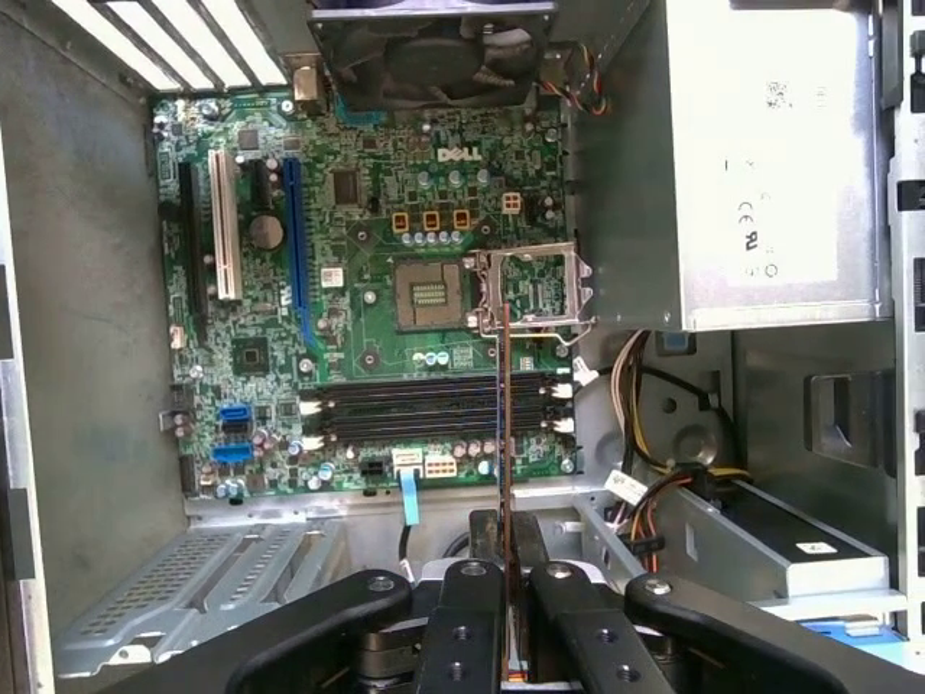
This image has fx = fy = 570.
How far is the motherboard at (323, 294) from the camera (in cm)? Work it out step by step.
Physical size ≈ 24.6 cm
Endpoints: (170, 299), (583, 287)
Apparent size = √((583 − 170)² + (299 − 287)²) = 413 px
Distance from the camera = focal length × physical size / apparent size = 570 × 24.6 / 413 = 34.0 cm
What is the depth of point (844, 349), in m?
0.25
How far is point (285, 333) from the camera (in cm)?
34.7
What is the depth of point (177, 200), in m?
0.34
